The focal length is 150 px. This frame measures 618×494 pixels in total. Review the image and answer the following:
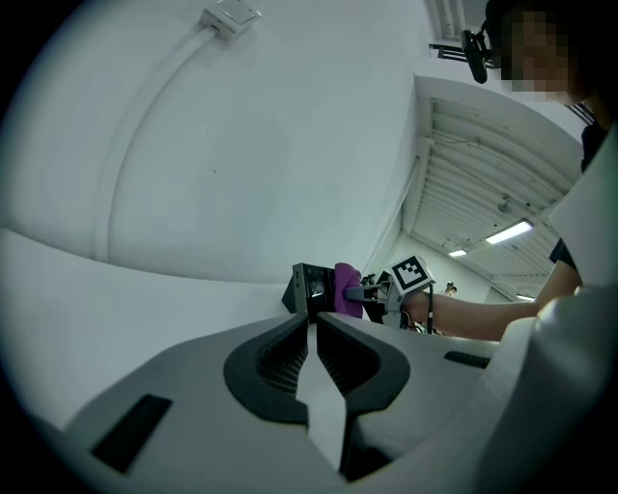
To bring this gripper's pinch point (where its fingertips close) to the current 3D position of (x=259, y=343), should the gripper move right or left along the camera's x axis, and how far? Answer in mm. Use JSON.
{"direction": "left", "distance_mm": 34}

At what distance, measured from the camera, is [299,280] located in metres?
0.304

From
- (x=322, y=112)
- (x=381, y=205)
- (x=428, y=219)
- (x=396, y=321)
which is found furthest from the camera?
(x=428, y=219)

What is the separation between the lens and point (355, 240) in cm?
111.0

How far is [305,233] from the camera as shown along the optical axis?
1.895 feet

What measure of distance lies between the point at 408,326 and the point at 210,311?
37.0 centimetres

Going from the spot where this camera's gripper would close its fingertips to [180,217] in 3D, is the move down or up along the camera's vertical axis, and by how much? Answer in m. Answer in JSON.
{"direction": "up", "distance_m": 0.111}

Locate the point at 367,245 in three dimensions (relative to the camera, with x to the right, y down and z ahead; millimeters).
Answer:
(591, -2, 1481)

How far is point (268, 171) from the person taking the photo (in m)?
0.338

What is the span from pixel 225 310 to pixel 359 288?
28.0 centimetres

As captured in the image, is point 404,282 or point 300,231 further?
point 300,231

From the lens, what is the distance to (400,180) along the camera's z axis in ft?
4.721

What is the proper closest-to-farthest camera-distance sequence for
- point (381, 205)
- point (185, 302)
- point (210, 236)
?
1. point (185, 302)
2. point (210, 236)
3. point (381, 205)

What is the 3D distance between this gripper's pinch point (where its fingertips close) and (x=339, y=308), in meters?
0.257

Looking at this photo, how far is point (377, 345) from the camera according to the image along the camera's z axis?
2.37 inches

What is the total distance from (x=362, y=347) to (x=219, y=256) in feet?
1.251

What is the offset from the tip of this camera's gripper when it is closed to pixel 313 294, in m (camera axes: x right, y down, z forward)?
(-0.004, 0.052, 0.194)

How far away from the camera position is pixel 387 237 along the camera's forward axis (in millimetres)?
3458

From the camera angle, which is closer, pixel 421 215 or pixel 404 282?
pixel 404 282

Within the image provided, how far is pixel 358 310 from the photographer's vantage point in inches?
13.01

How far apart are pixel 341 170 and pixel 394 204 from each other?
1.484 meters

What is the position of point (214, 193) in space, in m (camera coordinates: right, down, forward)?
(-0.207, -0.112, 0.269)

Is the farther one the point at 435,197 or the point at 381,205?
the point at 435,197

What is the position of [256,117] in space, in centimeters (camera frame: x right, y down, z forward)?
(-12.1, -28.3, 24.6)

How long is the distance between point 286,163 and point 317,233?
343mm

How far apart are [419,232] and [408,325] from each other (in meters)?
6.100

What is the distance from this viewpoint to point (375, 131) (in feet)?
1.975
